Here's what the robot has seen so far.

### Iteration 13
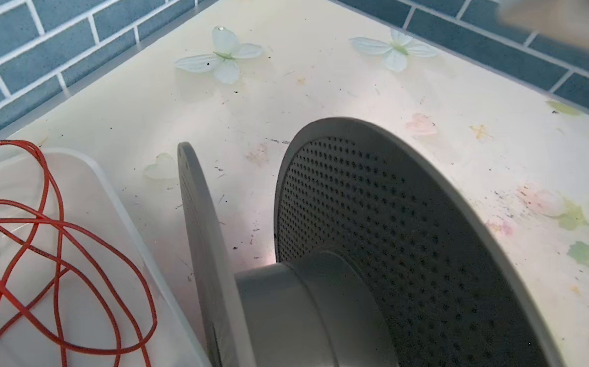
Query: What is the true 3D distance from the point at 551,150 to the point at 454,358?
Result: About 0.41 metres
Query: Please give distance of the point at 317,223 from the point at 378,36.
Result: About 0.42 metres
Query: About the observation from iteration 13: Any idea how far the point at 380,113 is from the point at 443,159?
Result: About 0.08 metres

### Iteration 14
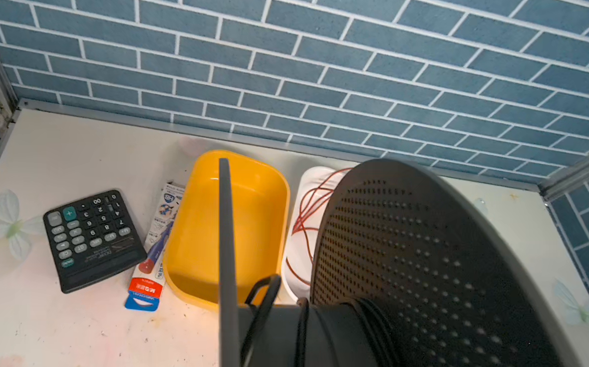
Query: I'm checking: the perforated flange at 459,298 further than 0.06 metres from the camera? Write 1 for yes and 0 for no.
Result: 1
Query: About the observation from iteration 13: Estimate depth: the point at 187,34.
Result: About 0.45 metres
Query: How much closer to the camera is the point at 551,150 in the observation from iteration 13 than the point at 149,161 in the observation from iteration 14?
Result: 0.13 metres

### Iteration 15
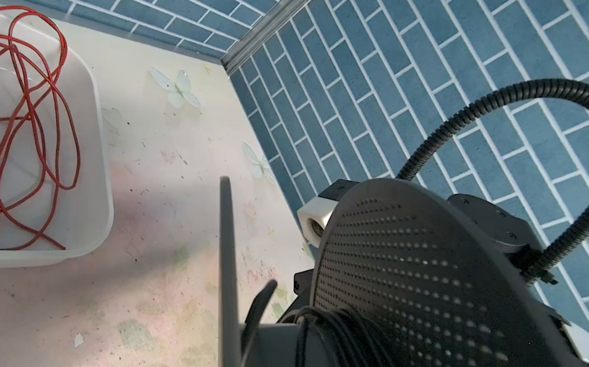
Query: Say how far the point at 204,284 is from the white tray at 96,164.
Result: About 0.22 metres
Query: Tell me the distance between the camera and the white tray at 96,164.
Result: About 0.33 metres
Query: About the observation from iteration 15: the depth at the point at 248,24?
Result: About 0.79 metres
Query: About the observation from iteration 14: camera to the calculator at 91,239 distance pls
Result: About 0.44 metres
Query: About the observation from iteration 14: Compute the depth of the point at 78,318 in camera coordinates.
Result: About 0.41 metres
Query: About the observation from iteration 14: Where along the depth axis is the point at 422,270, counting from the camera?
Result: About 0.11 metres
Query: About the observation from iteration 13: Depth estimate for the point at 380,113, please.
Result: About 0.43 metres
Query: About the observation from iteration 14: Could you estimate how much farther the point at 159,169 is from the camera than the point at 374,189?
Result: About 0.43 metres
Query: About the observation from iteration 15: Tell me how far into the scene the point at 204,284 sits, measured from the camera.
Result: About 0.46 metres
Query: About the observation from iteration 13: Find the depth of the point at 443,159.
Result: About 0.40 metres
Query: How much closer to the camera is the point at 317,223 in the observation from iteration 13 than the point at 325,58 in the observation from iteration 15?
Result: 0.62 metres
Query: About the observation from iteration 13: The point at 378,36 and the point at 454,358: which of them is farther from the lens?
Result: The point at 378,36
